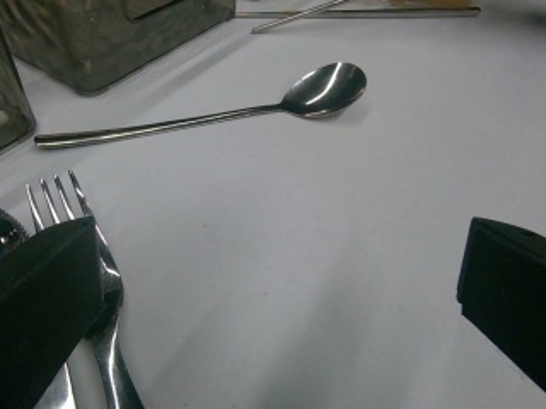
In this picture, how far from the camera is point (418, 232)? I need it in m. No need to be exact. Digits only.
0.18
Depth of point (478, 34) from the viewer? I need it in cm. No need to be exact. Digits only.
34
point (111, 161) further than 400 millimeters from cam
No.
